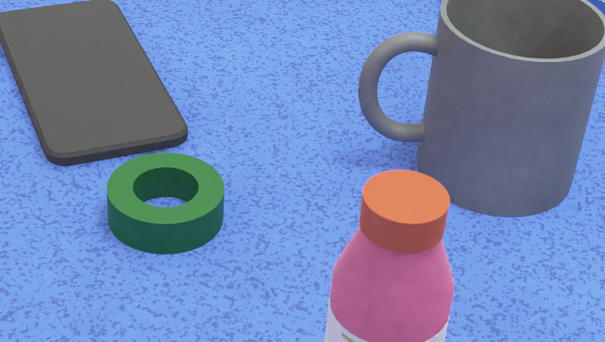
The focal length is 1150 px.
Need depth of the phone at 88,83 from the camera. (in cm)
approximately 64.9 centimeters
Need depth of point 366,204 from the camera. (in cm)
approximately 38.9 centimeters
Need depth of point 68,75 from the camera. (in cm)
approximately 65.4 centimeters
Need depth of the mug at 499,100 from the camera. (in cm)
approximately 55.0 centimeters
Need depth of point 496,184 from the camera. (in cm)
approximately 57.8 centimeters
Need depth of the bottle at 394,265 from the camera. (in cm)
approximately 39.3 centimeters
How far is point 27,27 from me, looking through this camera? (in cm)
approximately 69.4 centimeters
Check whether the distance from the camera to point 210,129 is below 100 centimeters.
yes
